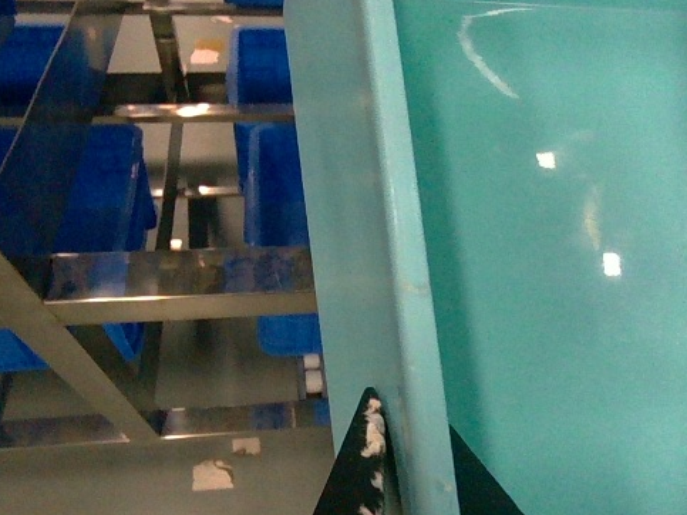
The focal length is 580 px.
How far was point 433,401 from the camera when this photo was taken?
0.229 ft

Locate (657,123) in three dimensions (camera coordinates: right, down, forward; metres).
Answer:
(0.113, -0.048, 0.207)

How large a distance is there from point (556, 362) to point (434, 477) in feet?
0.417

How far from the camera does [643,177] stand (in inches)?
7.96

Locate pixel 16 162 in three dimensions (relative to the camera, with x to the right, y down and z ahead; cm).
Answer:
(-21.5, -6.2, 37.6)

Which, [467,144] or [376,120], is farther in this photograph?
[467,144]

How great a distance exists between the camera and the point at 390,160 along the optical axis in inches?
2.58

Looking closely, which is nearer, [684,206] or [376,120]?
[376,120]

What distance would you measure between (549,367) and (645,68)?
0.117m

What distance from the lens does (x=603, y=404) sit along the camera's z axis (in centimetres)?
18.2

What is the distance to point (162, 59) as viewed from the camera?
3.410 feet

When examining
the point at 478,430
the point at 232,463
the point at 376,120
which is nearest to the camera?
the point at 376,120

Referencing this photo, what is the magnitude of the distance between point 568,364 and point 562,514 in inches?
1.79

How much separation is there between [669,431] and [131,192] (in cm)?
68.9

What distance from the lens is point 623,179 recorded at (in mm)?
200

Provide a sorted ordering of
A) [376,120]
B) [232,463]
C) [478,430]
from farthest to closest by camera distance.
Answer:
[232,463], [478,430], [376,120]

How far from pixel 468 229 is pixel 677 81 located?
105 mm

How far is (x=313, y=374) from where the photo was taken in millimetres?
785

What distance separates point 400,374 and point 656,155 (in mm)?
175

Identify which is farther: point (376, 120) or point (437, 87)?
point (437, 87)

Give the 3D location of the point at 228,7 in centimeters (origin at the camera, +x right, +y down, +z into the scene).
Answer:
(-14.3, -31.0, 72.0)

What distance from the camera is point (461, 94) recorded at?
0.191m

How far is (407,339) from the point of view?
7.2cm
